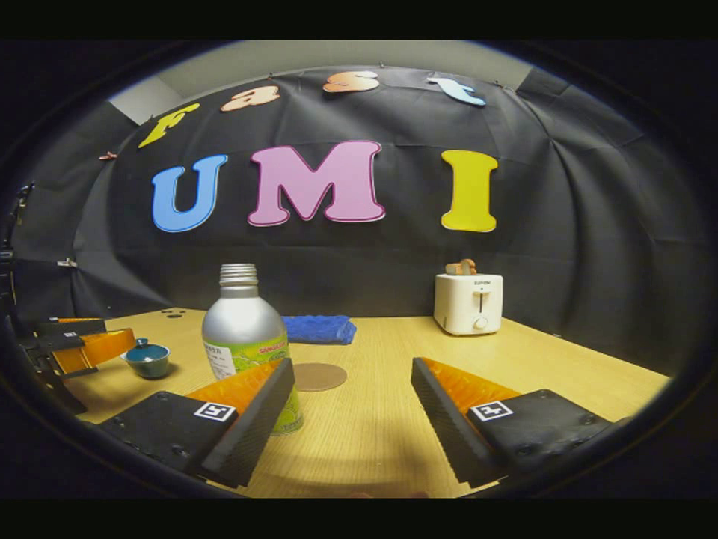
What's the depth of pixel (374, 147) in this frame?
58.5 centimeters or so.
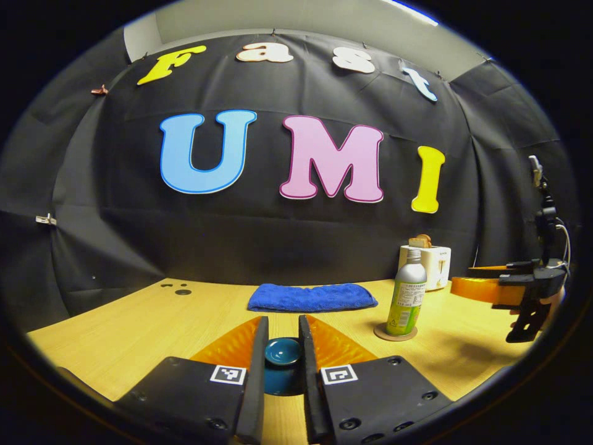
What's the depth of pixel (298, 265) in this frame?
66.2 centimeters or so.
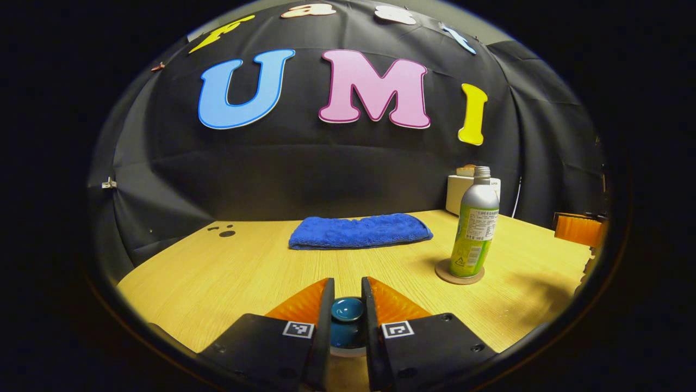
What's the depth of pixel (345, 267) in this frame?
30.9 centimeters or so.
